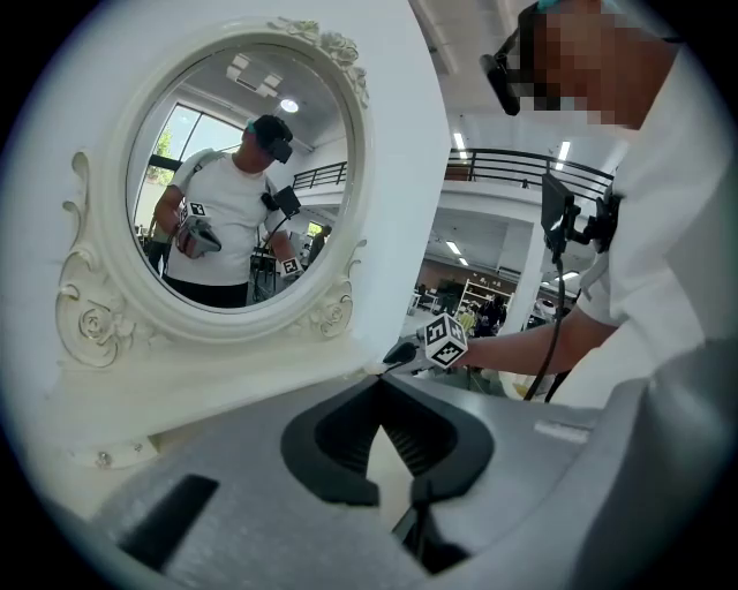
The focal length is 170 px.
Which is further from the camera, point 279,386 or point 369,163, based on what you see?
point 369,163

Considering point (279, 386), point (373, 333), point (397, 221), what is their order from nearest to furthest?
point (279, 386) → point (397, 221) → point (373, 333)

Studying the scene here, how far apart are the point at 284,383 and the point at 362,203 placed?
463 millimetres

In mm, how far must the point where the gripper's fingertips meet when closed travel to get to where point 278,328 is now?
323

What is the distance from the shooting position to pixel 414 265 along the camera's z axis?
0.949 m

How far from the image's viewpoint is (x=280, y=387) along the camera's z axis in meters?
0.287

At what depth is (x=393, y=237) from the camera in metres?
0.652

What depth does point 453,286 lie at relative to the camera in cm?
522.9

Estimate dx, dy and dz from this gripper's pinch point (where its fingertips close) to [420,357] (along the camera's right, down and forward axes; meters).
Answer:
(0.099, 0.087, 0.252)

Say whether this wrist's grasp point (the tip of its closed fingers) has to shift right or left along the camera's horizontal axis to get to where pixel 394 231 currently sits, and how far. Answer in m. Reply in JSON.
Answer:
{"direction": "right", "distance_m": 0.082}

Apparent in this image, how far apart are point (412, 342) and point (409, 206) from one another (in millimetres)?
566

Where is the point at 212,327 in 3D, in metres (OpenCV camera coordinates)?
(-0.279, 0.060, 0.241)

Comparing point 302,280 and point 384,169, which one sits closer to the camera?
point 302,280

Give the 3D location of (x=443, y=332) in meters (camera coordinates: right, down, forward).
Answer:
(0.140, 0.075, 0.321)

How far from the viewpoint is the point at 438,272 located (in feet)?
17.717

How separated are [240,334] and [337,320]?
26.7 centimetres

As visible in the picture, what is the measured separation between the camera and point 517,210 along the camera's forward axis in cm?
201.4

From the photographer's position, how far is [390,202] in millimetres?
557

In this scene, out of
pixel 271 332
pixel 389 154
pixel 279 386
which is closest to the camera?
pixel 279 386

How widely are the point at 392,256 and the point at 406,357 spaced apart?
0.422m

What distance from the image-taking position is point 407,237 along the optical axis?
2.497ft

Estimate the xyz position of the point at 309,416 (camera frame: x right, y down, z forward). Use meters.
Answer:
(-0.026, 0.051, 0.061)

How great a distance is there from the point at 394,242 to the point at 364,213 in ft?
0.833

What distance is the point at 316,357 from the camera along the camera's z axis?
1.385 feet

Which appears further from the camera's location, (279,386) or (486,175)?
(486,175)

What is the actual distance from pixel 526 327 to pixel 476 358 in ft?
8.855

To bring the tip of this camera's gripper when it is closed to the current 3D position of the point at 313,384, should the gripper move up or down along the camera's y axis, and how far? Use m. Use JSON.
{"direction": "down", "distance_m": 0.141}
